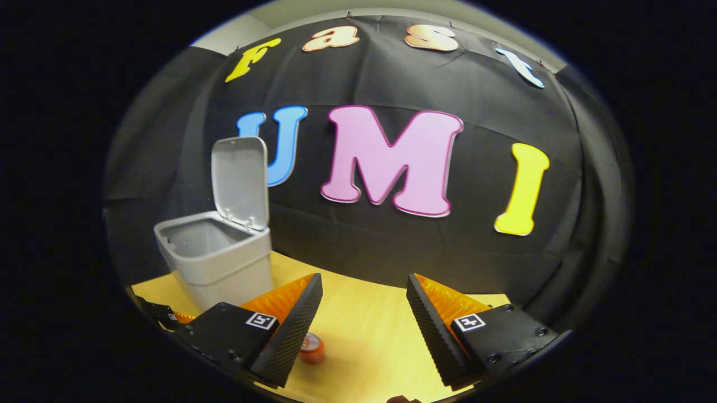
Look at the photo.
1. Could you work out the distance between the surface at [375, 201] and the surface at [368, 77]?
around 0.410 meters
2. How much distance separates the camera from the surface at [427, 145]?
around 0.383 meters
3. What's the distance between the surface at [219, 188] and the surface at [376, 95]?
around 0.467 meters
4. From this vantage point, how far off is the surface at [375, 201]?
around 0.453 meters
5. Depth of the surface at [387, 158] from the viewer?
around 0.413 meters
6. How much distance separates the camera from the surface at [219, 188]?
around 0.306 meters
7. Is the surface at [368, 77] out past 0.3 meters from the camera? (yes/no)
yes
